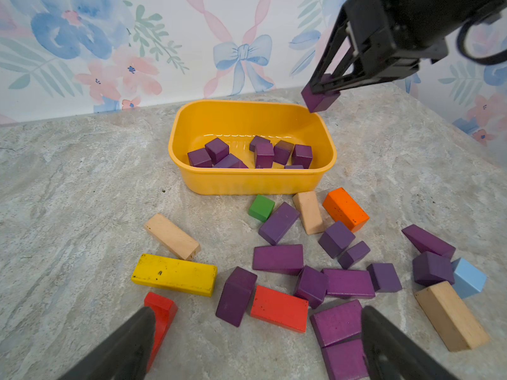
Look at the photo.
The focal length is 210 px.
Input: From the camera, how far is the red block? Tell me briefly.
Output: Measured from the camera, the red block is 23.0 cm away.
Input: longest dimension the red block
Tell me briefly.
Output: Tip to tip, the red block measures about 6.0 cm.
